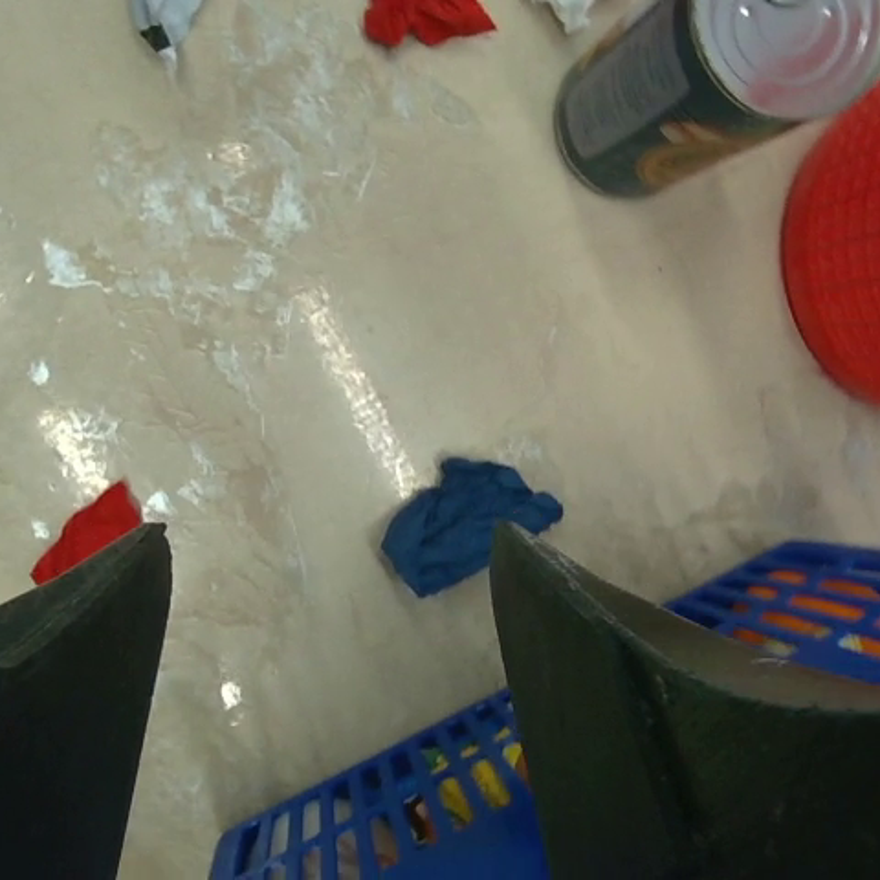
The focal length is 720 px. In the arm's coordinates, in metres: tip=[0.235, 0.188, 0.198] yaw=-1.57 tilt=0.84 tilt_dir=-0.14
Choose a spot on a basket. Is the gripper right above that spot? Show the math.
Basket: at (439, 807)
Where the gripper would land: (272, 470)
Offset right in the picture: about 0.060 m
Offset up in the picture: about -0.129 m
Picture right, in the arm's axes = (cos(yaw), sin(yaw)) = (cos(-1.57), sin(-1.57)) = (0.001, -1.000)
Picture up, in the arm's axes = (-sin(yaw), cos(yaw)) = (1.000, 0.001)
Move = offset right * picture right + offset up * picture up = 0.060 * (0.001, -1.000) + (-0.129) * (1.000, 0.001) = (-0.129, -0.060) m
Goal = tip + move = (0.235, 0.188) + (-0.129, -0.060) = (0.106, 0.128) m
Length of the move = sqrt((-0.129)^2 + (-0.060)^2) = 0.142 m
Lined up (within 0.02 m)? 0.142 >= 0.02, so no
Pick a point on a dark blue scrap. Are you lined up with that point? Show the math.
Dark blue scrap: at (439, 539)
Where the gripper would land: (272, 470)
Offset right in the picture: about 0.073 m
Offset up in the picture: about -0.030 m
Picture right, in the arm's axes = (cos(yaw), sin(yaw)) = (cos(-1.57), sin(-1.57)) = (0.001, -1.000)
Picture up, in the arm's axes = (-sin(yaw), cos(yaw)) = (1.000, 0.001)
Move = offset right * picture right + offset up * picture up = 0.073 * (0.001, -1.000) + (-0.030) * (1.000, 0.001) = (-0.030, -0.073) m
Goal = tip + move = (0.235, 0.188) + (-0.030, -0.073) = (0.205, 0.115) m
Length of the move = sqrt((-0.030)^2 + (-0.073)^2) = 0.079 m
Lined up (within 0.02 m)? 0.079 >= 0.02, so no
